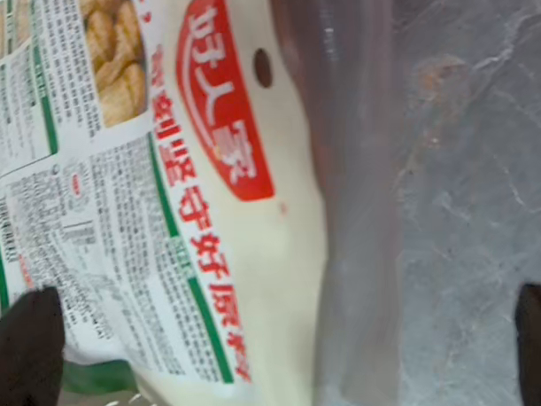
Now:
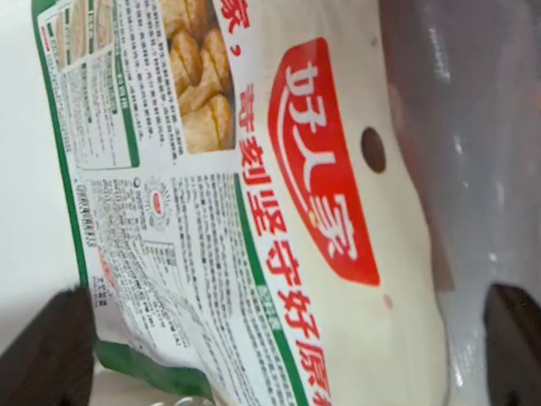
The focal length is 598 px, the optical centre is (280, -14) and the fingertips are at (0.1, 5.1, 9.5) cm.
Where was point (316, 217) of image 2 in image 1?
[219, 149]
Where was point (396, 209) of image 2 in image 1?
[282, 116]
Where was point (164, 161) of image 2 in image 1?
[82, 141]
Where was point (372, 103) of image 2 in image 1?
[259, 25]
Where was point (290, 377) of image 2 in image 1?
[205, 324]
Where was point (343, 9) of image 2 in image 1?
out of view
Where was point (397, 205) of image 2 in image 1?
[283, 112]
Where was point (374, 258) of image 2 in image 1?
[269, 170]
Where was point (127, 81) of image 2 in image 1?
[45, 69]
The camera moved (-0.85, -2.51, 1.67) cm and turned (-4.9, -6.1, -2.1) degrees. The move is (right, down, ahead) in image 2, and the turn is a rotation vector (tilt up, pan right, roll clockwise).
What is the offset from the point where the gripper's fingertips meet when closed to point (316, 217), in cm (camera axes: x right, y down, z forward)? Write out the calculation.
Match in image 1: (219, 149)
Lens distortion: small
Without the rotation = (219, 149) rotated by (4.9, 6.1, 2.1) degrees = (279, 93)
Shift in y = 93 - 217 = -124 px
Pixels from centre = 93 - (-14) = 107 px
Depth = (focal length * move down - pixels from centre * move ahead) / shift = (598 * (-2.51) - 107 * 1.67) / (-124) = (-1500.98 - 178.69) / (-124) = -1679.67 / (-124) = 13.5 cm
Right of the camera: about 0.8 cm
Down from the camera: about 4.9 cm
From the fingertips = (right, down, depth) - fingertips = (0.8, 4.9, 13.5) - (0.1, 5.1, 9.5) = (0.7, -0.2, 4.0) cm
Is that point where the fingertips would close? no
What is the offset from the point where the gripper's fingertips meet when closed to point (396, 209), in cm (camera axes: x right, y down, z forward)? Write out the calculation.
Match in image 1: (282, 116)
Lens distortion: small
Without the rotation = (282, 116) rotated by (4.9, 6.1, 2.1) degrees = (342, 65)
Shift in y = 65 - 209 = -144 px
Pixels from centre = 65 - (-14) = 79 px
Depth = (focal length * move down - pixels from centre * move ahead) / shift = (598 * (-2.51) - 79 * 1.67) / (-144) = (-1500.98 - 131.93) / (-144) = -1632.91 / (-144) = 11.3 cm
Right of the camera: about 2.2 cm
Down from the camera: about 3.9 cm
From the fingertips = (right, down, depth) - fingertips = (2.2, 3.9, 11.3) - (0.1, 5.1, 9.5) = (2.1, -1.2, 1.8) cm
Is that point where the fingertips would close? no
